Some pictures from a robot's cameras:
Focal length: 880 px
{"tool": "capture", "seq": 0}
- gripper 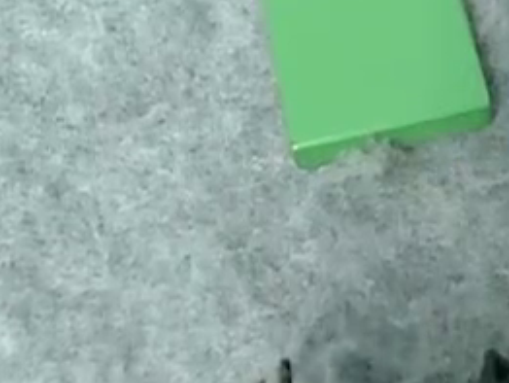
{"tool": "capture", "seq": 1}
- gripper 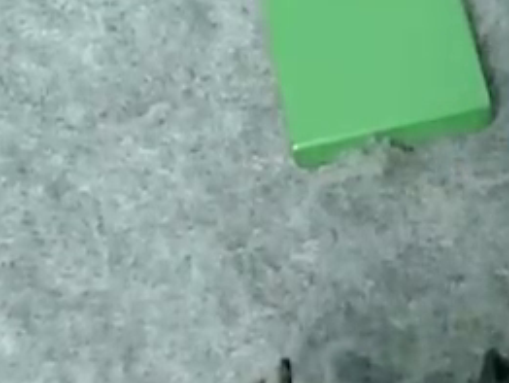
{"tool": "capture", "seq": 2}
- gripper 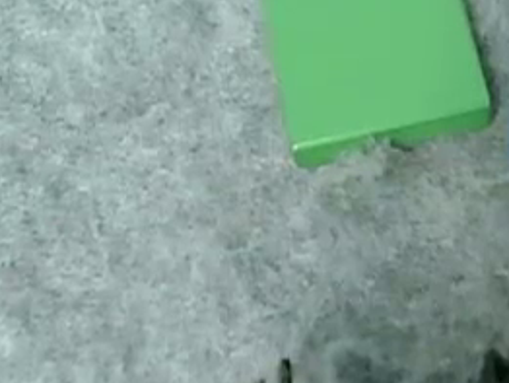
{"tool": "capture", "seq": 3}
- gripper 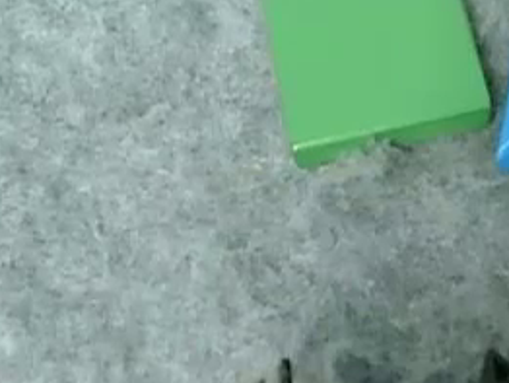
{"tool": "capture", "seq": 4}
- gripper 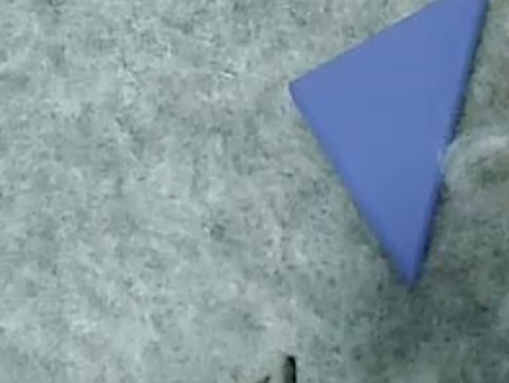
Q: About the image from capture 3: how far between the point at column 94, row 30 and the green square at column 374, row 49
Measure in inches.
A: 2.3
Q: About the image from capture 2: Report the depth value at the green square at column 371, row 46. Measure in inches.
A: 6.2
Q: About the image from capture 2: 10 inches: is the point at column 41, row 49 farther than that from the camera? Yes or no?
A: no
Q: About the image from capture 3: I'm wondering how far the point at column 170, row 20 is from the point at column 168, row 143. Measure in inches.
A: 1.0
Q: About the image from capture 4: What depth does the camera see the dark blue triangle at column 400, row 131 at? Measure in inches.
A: 6.8
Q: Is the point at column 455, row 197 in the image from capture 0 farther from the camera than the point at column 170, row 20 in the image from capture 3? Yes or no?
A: no
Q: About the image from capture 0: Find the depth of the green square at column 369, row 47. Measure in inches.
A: 6.2
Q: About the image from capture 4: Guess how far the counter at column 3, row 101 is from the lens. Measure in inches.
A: 7.8
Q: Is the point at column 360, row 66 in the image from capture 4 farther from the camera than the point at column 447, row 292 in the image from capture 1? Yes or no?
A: yes
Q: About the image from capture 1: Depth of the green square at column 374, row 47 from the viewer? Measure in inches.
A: 6.1
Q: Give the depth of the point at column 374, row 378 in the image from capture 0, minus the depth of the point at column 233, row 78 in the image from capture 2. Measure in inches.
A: -0.9
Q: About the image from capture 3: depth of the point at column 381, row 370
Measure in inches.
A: 5.8
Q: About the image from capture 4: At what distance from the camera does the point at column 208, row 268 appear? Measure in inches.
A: 7.1
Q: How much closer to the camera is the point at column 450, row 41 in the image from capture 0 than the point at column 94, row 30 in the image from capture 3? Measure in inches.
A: 1.1
